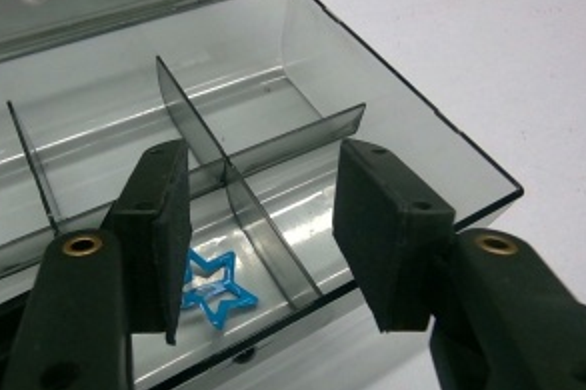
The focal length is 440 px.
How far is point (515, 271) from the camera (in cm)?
6.5
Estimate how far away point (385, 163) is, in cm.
9.3
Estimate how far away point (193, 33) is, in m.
0.181
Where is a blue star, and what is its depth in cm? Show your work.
Pixel: (201, 293)
Endpoints: (217, 326), (224, 255)
Apparent size = √((224 - 217)² + (326 - 255)²) = 71 px
Physical size ≈ 2.5 cm
Depth = focal length × physical size / apparent size = 440 × 2.5 / 71 = 15.5 cm
